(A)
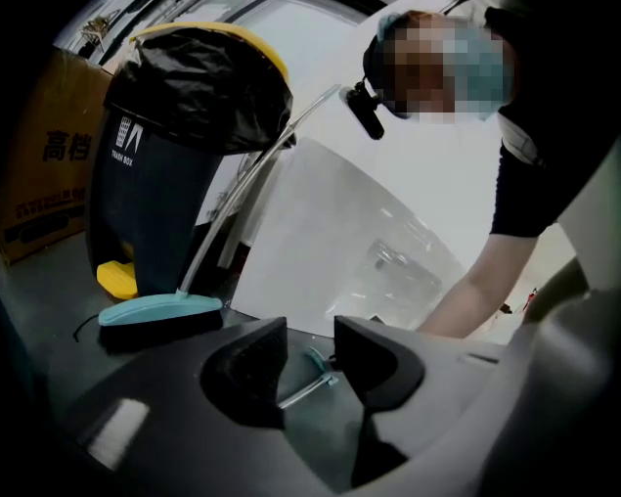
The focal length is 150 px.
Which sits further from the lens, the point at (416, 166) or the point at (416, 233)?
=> the point at (416, 166)
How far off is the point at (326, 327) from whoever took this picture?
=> about 46.2cm
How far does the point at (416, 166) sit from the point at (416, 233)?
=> about 40.7cm
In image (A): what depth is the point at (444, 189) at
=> about 62.7cm
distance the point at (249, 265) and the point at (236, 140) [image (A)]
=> about 26.7cm
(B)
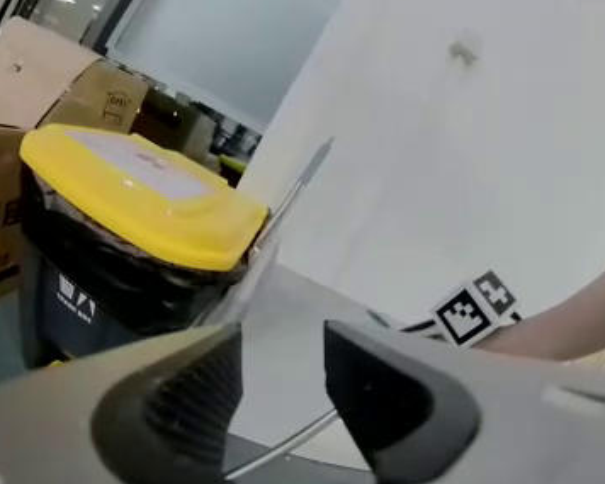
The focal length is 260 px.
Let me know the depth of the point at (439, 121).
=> about 58.2cm
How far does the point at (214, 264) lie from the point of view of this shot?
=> about 29.3cm
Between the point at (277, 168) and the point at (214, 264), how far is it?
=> about 35.5cm
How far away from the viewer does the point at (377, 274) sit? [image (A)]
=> about 43.0cm
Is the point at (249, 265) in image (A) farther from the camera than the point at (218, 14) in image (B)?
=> no
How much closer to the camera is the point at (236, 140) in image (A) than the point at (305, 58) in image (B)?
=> 60.3cm
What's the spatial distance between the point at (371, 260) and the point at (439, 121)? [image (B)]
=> about 41.1cm
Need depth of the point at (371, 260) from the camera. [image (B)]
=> about 67.2cm
